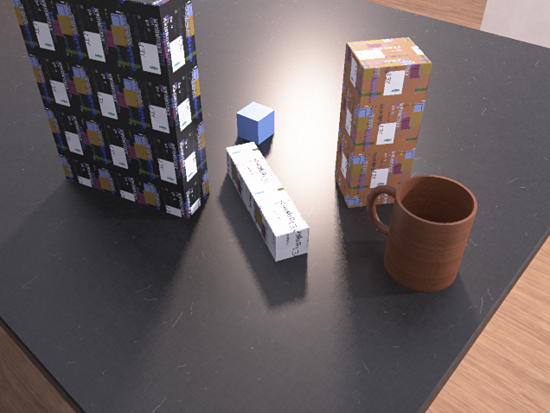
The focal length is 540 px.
- extra camera distance the cube near (255, 123) compared to the spot at pixel (73, 364) (inches): 10.5
- the box near (118, 82) depth (inches): 23.2
- farther from viewpoint the spot at pixel (425, 48) vs the spot at pixel (414, 70): spot at pixel (425, 48)
